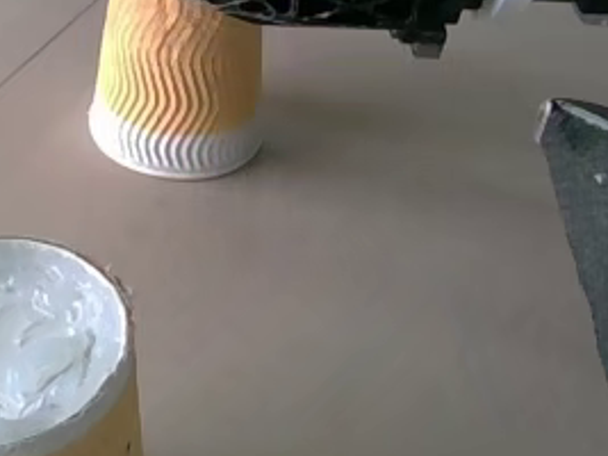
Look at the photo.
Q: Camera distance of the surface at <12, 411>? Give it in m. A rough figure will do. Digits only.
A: 0.15
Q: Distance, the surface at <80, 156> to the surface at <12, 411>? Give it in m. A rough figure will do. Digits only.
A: 0.20
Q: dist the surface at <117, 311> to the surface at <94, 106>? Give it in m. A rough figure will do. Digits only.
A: 0.19
